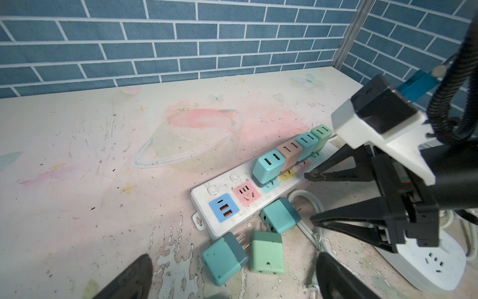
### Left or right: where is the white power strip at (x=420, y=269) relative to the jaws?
Right

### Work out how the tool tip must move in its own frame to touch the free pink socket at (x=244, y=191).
Right: 0.9 inches, down: 2.8 inches and forward: 6.3 inches

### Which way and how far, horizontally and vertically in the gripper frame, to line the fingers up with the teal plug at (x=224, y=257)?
Left: 0.3 inches and down: 4.1 inches

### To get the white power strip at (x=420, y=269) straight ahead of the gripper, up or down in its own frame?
Down

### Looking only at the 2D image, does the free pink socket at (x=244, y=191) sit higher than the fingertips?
Yes

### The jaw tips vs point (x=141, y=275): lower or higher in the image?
Higher

